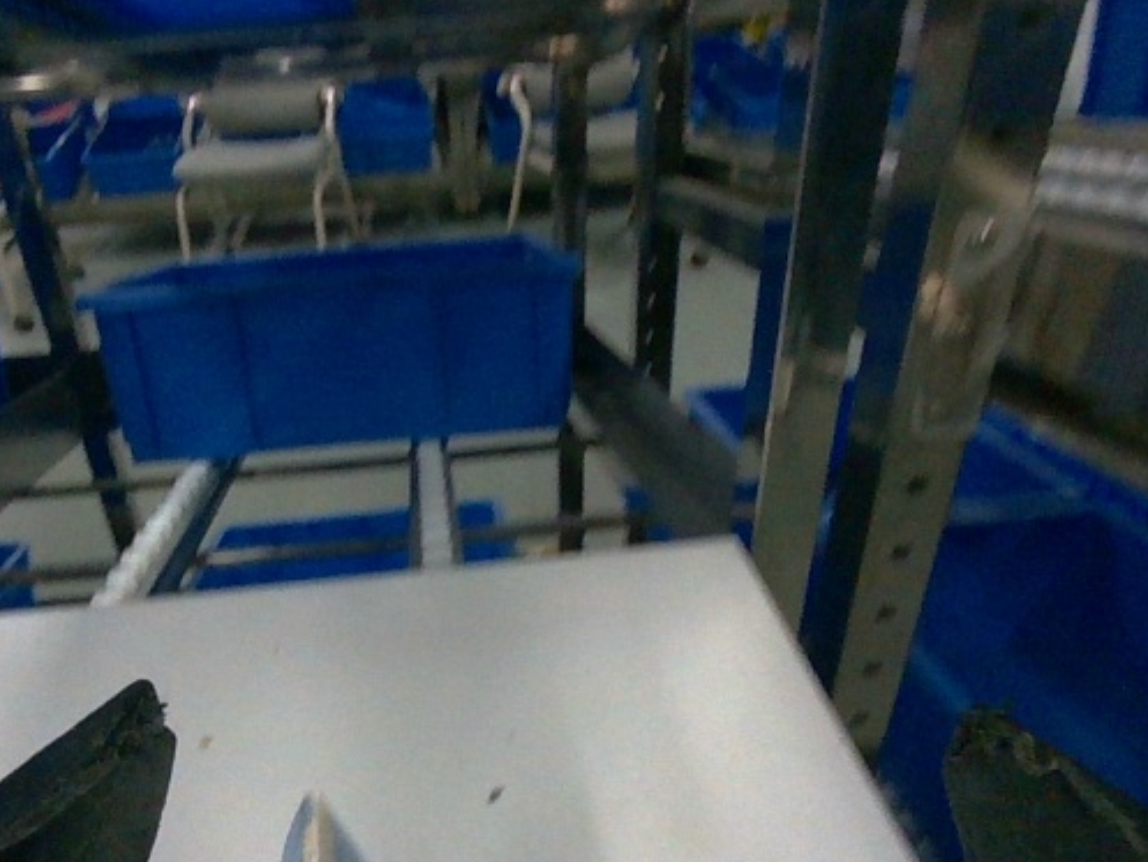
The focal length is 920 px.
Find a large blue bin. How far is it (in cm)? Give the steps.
Position in the image: (440, 338)
Edges: (106, 369), (568, 326)
Apparent size = √((568 - 106)² + (369 - 326)²) = 464 px
Actual size ≈ 45.0 cm
Distance from the camera = focal length · actual size / apparent size = 920 · 45.0 / 464 = 89.2 cm
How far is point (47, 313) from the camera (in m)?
1.149
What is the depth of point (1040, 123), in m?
0.426
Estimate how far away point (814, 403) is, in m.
0.477
